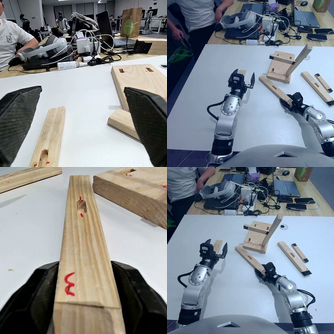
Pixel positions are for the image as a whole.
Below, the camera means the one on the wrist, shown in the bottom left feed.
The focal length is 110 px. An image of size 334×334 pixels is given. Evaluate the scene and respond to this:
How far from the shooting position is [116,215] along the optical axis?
5.66 inches

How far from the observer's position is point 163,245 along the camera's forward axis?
0.343ft

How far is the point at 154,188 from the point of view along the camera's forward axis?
0.130 metres

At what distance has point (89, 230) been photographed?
0.105 metres

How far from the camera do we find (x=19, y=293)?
0.188ft

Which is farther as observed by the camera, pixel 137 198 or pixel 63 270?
pixel 137 198

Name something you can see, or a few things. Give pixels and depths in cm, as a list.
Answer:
- leg (83, 247): 9.1 cm

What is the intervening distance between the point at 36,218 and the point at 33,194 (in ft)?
0.273

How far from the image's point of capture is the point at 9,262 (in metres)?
0.104

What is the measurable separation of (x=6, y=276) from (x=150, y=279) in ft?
0.403

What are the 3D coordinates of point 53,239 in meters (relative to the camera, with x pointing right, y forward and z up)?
(-0.033, 0.121, 0.012)

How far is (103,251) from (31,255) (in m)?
0.072

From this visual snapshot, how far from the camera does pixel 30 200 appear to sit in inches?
7.34

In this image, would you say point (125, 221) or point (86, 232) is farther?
point (125, 221)

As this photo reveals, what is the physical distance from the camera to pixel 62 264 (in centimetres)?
8.0

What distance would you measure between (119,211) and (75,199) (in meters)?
0.062

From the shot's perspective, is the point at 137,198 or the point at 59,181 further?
the point at 59,181

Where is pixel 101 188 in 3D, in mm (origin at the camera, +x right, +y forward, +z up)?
(28, 173, 98)
